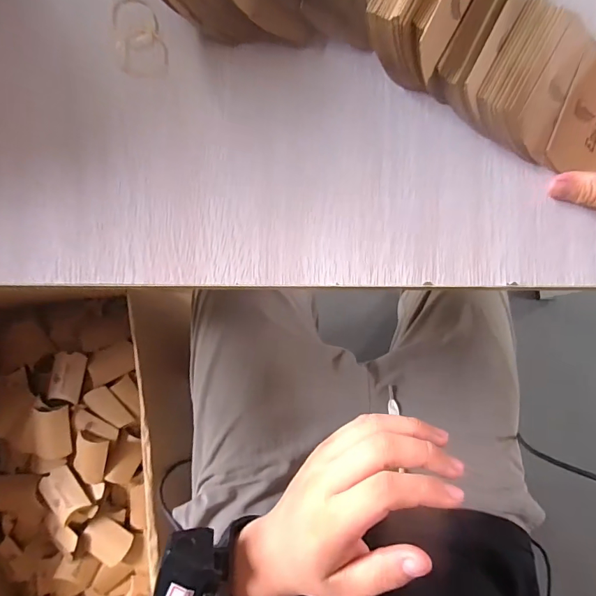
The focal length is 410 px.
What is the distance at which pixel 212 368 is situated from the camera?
47.8 cm

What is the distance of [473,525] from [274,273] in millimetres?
355

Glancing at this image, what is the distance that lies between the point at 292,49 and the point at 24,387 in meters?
0.70

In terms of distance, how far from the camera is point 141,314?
577 mm

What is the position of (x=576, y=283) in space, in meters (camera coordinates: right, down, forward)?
(0.205, -0.010, 0.275)

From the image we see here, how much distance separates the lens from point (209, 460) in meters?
0.46

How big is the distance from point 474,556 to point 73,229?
48.1 cm

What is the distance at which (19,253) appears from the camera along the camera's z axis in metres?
0.31

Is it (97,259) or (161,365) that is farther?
(161,365)

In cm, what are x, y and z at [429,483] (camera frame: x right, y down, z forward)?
(7.2, 10.2, 20.8)

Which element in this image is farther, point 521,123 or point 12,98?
point 12,98

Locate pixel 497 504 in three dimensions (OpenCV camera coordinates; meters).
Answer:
(0.222, 0.230, 0.413)

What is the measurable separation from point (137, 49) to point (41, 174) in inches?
4.41

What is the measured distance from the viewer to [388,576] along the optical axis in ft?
0.69

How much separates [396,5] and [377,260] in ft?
0.51

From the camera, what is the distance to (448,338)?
1.618 feet

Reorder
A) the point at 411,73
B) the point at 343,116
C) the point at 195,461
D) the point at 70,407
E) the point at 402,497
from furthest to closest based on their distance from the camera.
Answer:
the point at 70,407, the point at 195,461, the point at 343,116, the point at 411,73, the point at 402,497

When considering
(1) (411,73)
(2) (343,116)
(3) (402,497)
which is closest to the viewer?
(3) (402,497)

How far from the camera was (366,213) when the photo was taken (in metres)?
0.29

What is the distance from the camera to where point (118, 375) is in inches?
29.50

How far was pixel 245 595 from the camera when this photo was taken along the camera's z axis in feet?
0.88

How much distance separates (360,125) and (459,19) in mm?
88

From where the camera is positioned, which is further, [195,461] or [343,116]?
[195,461]
